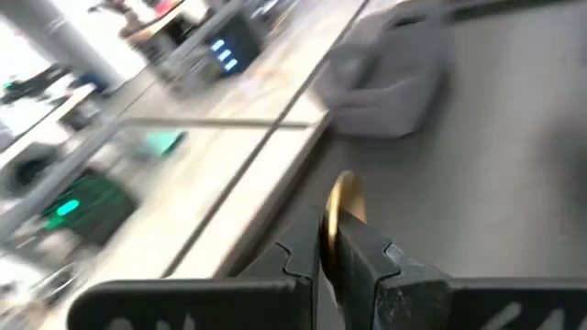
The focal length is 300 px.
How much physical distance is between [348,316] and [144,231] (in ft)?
7.987

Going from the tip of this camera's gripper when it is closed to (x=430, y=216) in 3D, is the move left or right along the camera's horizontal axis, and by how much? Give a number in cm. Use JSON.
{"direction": "right", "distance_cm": 12.3}

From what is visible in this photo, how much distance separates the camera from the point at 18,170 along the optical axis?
2.353 m

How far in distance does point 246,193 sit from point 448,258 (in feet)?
5.392

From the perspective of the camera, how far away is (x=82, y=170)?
2329mm

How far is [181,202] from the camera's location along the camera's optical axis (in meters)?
2.187

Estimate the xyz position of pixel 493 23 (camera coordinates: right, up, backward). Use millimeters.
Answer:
(297, 217, -441)

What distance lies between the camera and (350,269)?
0.244ft

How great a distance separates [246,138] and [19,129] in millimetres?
1685

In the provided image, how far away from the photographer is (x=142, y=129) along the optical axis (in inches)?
141.12

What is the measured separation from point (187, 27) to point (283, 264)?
3569 mm

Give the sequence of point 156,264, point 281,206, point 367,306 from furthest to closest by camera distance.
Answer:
point 156,264 → point 281,206 → point 367,306

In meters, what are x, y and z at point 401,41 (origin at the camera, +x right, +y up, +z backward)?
(0.165, 0.198, -0.464)

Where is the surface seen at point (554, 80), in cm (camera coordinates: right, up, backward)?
(28.7, 9.7, -32.6)

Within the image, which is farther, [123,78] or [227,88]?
[123,78]

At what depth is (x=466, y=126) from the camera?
0.343m

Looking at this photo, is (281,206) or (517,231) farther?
(281,206)

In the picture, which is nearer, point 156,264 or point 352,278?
point 352,278

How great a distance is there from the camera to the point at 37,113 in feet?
7.330

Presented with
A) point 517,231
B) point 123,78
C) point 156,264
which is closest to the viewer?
point 517,231

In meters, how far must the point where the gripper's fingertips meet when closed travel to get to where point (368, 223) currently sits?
0.228

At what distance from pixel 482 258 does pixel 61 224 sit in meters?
2.876

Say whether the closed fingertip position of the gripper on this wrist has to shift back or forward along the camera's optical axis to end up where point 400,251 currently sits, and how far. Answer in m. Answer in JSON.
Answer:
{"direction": "back", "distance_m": 0.039}

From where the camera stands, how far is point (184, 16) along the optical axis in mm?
3038

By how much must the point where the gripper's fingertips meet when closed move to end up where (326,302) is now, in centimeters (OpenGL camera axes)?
(1.9, -11.2, -17.8)

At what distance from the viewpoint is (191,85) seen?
3356 mm

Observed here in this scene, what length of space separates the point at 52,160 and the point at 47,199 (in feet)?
1.345
